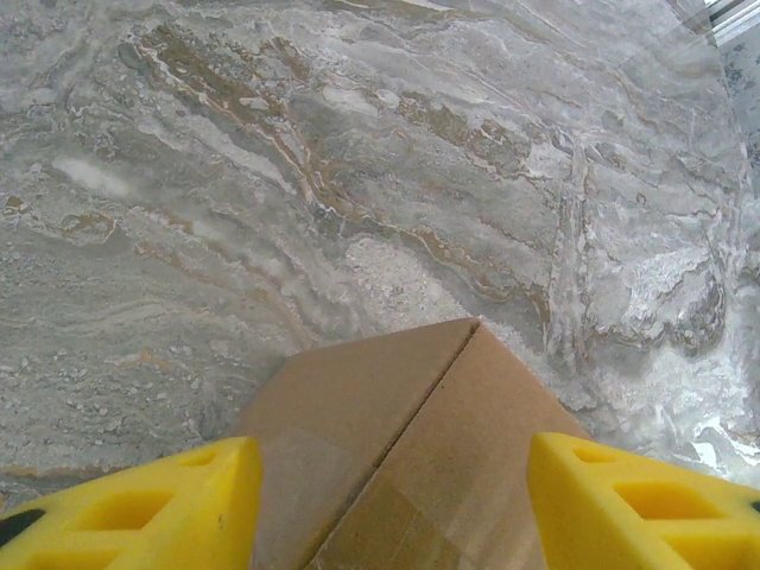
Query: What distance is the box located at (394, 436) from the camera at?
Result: 11 cm
